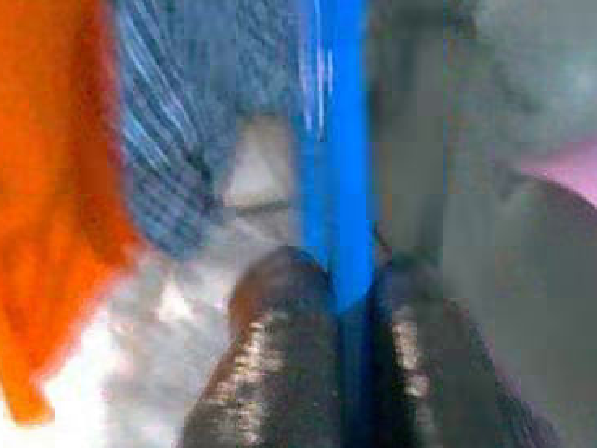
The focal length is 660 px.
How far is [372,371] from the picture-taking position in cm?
7.4

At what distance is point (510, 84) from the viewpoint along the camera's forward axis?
666 millimetres

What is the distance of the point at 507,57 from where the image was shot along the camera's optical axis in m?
0.685

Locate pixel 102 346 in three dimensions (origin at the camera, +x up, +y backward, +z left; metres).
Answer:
(-0.173, -0.899, 0.275)

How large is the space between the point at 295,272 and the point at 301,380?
2.0 centimetres

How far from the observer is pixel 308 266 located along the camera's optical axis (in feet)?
0.281

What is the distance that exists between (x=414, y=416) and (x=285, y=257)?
3.2 cm

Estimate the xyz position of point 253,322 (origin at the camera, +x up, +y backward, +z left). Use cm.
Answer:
(-1.1, -7.3, 0.5)

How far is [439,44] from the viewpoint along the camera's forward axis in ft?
2.665

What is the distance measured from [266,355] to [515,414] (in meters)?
0.025

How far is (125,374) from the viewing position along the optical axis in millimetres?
871

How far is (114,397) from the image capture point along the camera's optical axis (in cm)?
84.5

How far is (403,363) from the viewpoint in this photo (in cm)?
6.7

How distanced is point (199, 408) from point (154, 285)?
3.080 feet

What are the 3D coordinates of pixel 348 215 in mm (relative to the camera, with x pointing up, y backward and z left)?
(1, -86, -7)

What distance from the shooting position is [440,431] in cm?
6.0
